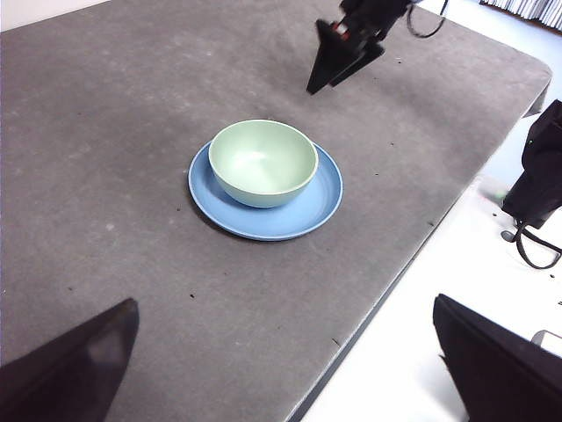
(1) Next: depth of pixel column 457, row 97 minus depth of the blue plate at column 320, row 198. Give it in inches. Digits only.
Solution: 8.8
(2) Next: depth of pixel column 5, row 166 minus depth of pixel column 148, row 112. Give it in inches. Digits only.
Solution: -4.1
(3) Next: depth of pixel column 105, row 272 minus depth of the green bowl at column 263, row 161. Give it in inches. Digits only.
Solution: -5.0
